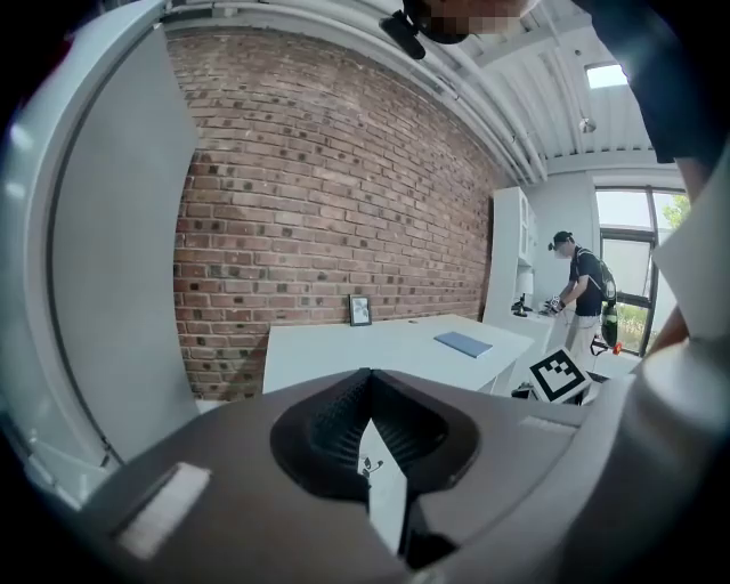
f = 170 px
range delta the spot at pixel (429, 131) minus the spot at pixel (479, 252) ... -17.1 in.
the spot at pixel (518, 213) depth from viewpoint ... 43.5 in.
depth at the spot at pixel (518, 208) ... 43.2 in.
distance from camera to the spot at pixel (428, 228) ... 39.7 in.
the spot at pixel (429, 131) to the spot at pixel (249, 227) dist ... 50.2 in.
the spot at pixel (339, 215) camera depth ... 29.1 in.
